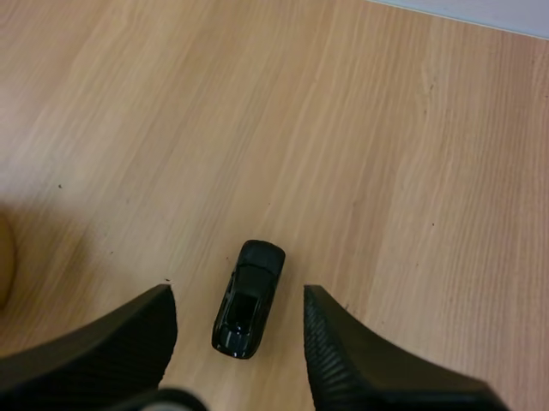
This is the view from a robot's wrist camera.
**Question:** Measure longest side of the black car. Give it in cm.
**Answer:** around 6.6 centimetres

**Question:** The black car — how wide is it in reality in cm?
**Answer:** around 2.7 centimetres

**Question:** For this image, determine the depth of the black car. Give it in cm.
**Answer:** around 18.0 centimetres

